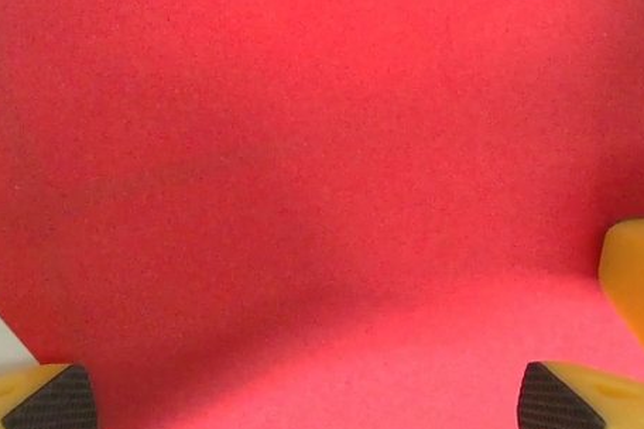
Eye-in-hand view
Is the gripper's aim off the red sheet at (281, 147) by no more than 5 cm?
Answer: yes
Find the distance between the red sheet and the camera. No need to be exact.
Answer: 11 cm
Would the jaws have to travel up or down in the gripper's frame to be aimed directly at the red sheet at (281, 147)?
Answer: up
